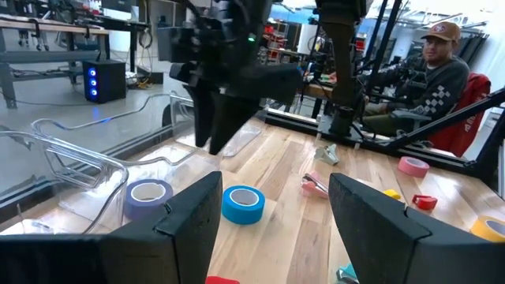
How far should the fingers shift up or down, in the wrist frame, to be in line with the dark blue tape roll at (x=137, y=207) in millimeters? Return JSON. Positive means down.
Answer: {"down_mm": 125}
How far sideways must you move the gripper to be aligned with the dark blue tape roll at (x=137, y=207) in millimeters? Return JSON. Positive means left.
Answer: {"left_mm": 154}
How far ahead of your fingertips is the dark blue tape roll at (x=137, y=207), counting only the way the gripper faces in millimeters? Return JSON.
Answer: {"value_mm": 170}
